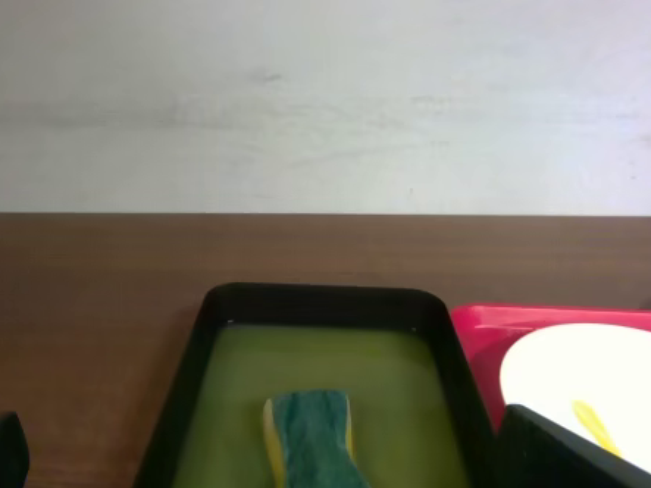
Prompt: Distance between end-effector fingertips and the sponge near (319, 459), in centimeters?
Response: 18.1 cm

